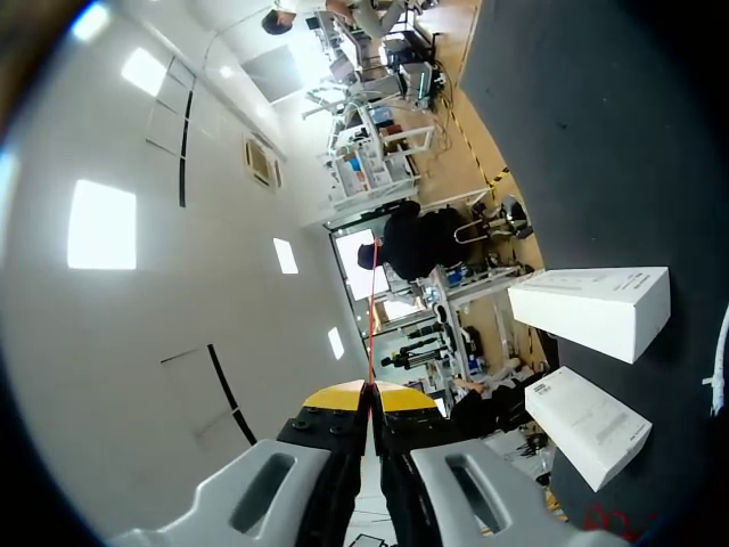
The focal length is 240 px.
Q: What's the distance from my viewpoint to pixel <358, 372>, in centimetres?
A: About 576.4 centimetres from the camera.
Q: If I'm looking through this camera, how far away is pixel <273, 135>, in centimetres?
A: It's roughly 423.1 centimetres from the lens.
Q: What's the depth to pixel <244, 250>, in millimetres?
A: That's 2578 millimetres.
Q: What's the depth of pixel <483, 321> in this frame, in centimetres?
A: It's 325.5 centimetres away.
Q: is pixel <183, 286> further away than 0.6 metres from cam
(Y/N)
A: Y
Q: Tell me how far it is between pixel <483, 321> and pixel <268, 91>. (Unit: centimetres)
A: Roughly 659.1 centimetres.
